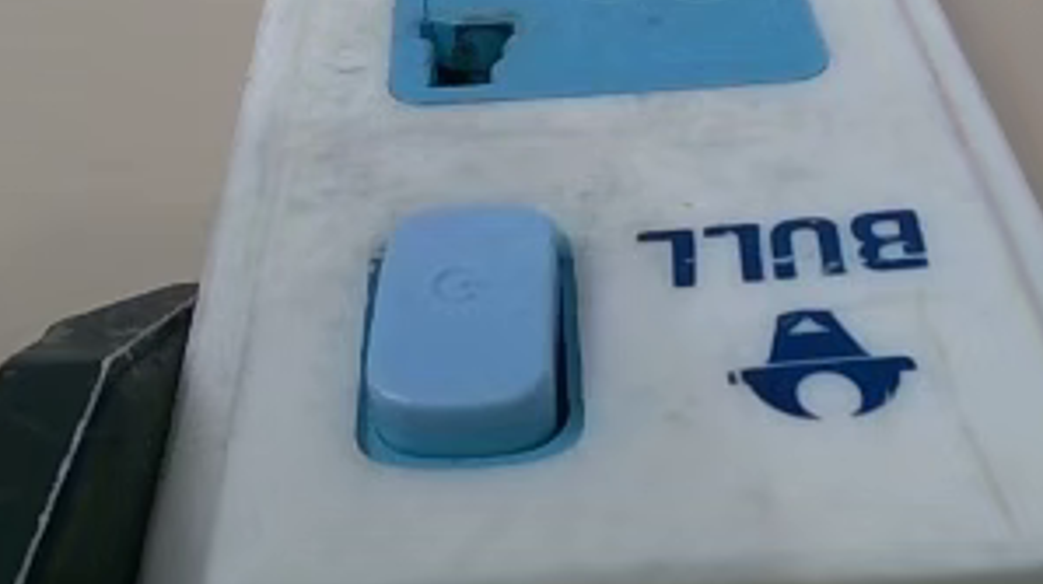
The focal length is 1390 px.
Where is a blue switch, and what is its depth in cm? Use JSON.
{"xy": [470, 292], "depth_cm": 7.9}
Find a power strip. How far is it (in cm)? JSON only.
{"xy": [663, 456], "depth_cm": 7.4}
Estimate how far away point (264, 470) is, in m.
0.07
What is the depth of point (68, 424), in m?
0.07
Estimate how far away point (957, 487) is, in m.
0.07
